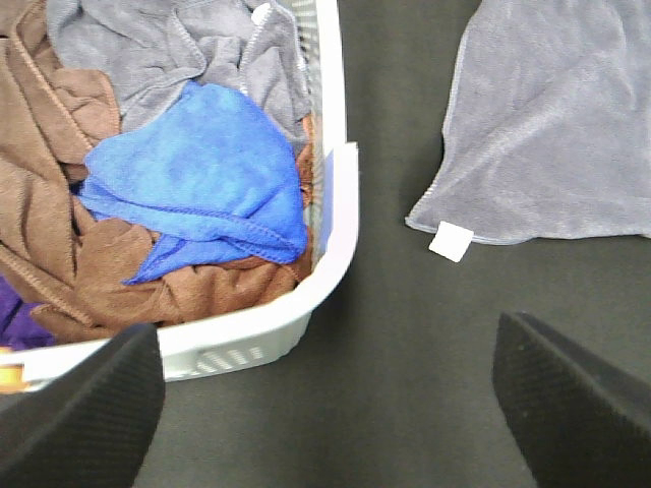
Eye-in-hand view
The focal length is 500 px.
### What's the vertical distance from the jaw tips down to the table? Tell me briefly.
The tool tip's height over the table is 24.2 centimeters.

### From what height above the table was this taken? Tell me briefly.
The lens's height over the table is 36.6 centimeters.

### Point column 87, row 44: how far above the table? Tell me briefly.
Point column 87, row 44 is 5.6 centimeters above the table.

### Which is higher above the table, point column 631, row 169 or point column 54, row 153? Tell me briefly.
Of point column 631, row 169 and point column 54, row 153, point column 54, row 153 is higher.

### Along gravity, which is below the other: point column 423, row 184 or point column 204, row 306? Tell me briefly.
The one that's lower is point column 423, row 184.

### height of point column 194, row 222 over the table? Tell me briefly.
Point column 194, row 222 is 5.3 centimeters above the table.

